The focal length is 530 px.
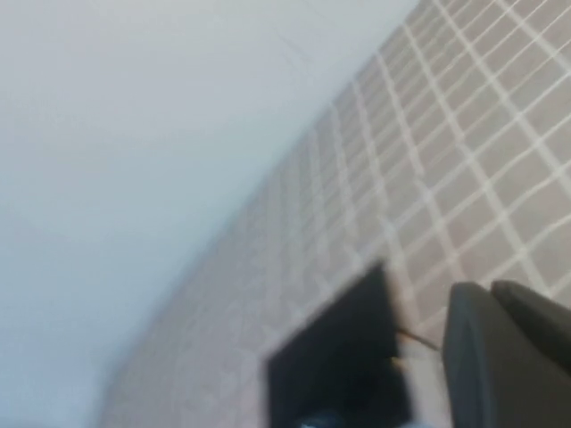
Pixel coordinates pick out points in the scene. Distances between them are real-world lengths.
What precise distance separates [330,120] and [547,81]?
0.375 m

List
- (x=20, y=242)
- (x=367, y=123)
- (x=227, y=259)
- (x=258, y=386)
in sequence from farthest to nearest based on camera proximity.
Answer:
(x=20, y=242) → (x=227, y=259) → (x=367, y=123) → (x=258, y=386)

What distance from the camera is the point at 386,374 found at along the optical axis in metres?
0.354

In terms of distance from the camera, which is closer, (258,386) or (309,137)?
(258,386)

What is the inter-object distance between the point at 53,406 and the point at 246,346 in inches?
30.69

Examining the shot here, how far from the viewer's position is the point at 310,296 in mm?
560

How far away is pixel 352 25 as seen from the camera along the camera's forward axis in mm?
722

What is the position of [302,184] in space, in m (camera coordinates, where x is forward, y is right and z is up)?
(0.731, 0.034, 0.049)

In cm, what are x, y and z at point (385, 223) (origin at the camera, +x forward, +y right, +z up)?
(50.5, 10.2, -0.3)

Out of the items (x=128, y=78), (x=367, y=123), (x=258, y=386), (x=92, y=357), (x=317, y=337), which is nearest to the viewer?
(x=317, y=337)

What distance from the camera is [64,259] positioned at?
959mm

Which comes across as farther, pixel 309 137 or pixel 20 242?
pixel 20 242

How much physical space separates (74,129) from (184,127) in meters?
0.164

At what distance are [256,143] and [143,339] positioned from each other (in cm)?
48.4

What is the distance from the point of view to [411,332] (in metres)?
0.404

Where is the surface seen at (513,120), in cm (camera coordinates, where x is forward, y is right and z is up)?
(42.4, 18.4, 7.8)

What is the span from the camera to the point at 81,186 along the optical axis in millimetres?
875

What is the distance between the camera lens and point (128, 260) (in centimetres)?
97.6

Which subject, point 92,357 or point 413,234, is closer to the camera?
point 413,234

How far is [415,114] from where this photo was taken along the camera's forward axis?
1.841ft

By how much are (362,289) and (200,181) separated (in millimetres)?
509

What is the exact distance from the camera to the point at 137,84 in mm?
771

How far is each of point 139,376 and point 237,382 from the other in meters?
0.416
